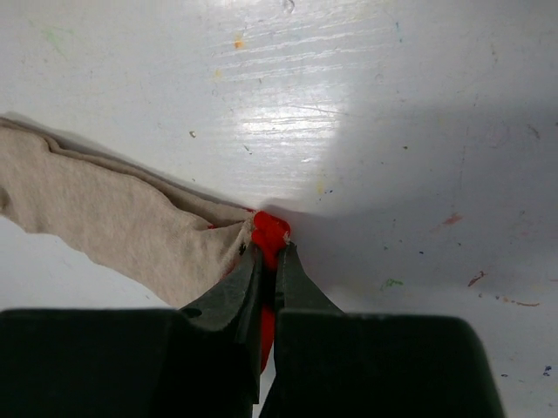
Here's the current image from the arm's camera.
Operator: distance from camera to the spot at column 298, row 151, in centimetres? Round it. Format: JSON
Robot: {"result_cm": 13}
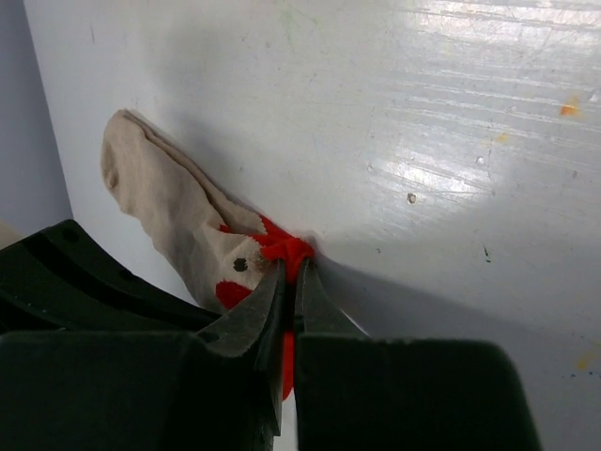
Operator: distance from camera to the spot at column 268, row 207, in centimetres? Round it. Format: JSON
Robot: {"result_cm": 16}
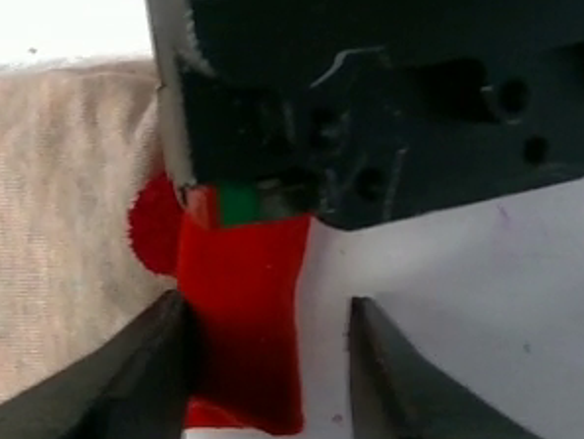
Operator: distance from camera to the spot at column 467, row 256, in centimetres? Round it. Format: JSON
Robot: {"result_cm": 17}
